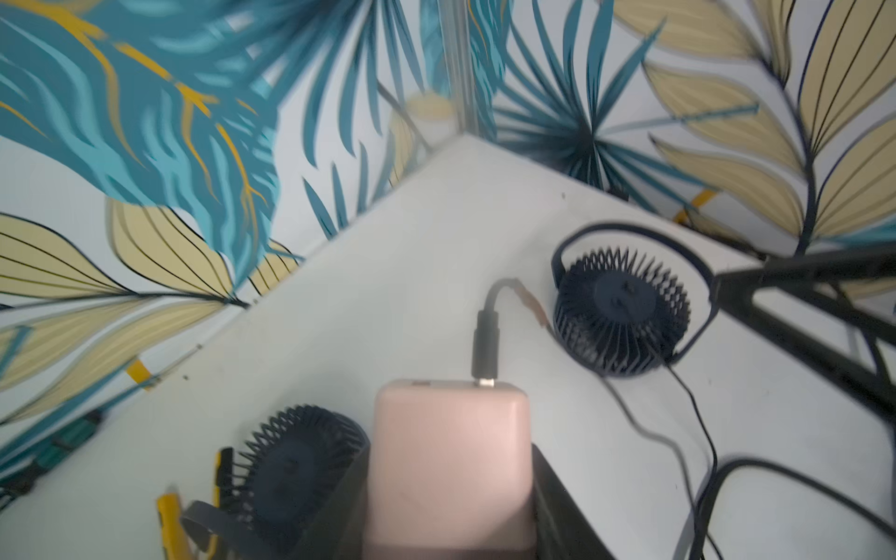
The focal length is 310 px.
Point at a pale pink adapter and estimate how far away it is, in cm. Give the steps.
Location: (449, 432)
Edge pixels: (369, 469), (532, 469)
Size in the image = 532 - 369 = 163 px
Actual size ≈ 4.0 cm
Depth = focal length × actual size / size in the image = 310 × 4.0 / 163 = 7.6 cm
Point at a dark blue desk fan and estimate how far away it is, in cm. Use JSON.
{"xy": [619, 311], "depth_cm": 32.7}
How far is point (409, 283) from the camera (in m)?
0.47
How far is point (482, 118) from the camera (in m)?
0.65
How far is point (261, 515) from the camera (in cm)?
27.8
